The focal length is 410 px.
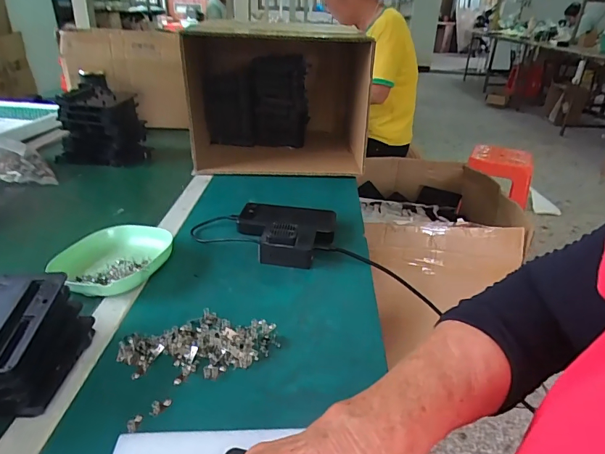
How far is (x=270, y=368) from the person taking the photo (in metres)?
0.424

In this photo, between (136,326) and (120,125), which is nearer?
(136,326)

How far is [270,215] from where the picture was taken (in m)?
0.663

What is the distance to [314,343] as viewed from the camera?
45.7 cm

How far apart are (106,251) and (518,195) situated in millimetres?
1941

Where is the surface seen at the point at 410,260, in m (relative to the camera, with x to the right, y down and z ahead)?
(0.261, 0.081, 0.987)

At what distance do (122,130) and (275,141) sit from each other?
0.339 meters

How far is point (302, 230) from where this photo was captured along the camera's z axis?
626 millimetres

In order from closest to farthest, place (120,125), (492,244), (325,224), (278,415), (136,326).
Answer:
1. (278,415)
2. (136,326)
3. (325,224)
4. (120,125)
5. (492,244)

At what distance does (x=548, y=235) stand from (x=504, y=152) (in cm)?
63.5

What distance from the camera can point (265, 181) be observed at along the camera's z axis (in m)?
0.849

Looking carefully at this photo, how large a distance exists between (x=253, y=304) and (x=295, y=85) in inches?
24.87

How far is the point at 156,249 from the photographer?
581mm

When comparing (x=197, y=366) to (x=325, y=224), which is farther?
(x=325, y=224)

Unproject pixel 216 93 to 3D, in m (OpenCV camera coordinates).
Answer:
(-0.187, -0.290, 0.894)

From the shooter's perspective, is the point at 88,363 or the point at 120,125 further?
the point at 120,125

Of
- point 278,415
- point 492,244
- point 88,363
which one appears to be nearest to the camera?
point 278,415

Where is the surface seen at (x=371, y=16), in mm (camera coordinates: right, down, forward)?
(257, -791, 1541)

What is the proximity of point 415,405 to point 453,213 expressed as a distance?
4.207ft

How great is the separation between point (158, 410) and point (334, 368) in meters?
0.175

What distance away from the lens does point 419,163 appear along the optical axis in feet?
4.529

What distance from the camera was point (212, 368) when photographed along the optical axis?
0.419 metres

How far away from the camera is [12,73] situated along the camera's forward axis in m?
2.088
